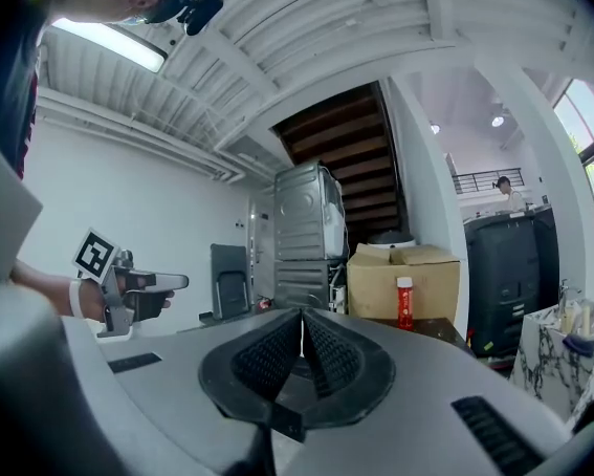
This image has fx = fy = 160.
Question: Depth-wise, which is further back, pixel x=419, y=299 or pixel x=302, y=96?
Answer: Pixel x=302, y=96.

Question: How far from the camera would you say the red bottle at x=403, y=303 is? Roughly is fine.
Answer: 0.5 metres.

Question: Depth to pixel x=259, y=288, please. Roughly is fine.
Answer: 2.8 metres.

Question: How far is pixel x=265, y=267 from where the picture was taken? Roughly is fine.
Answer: 3.0 metres.

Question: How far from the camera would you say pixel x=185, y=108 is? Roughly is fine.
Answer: 1.3 metres.

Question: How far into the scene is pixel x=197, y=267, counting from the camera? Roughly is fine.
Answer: 2.1 metres.

